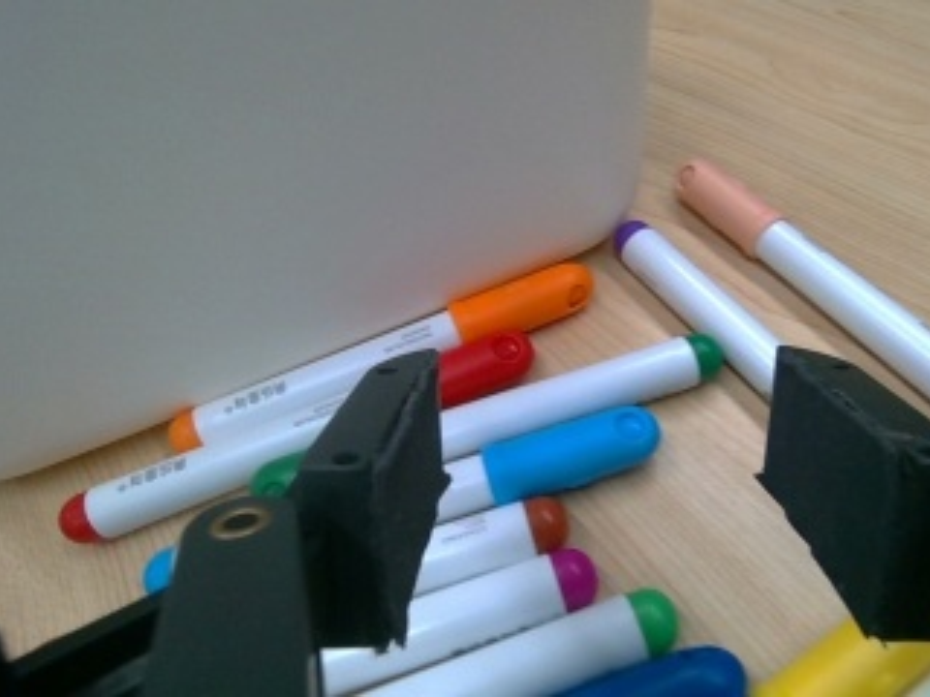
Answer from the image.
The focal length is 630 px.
Not the length, the width: how wide is the peach-pink cap at pixel column 713, row 193? Reply in plain English. Close to 17 mm.
Give the depth of the peach-pink cap at pixel column 713, row 193 relative to the camera. Reply in plain English. 223 mm, roughly.
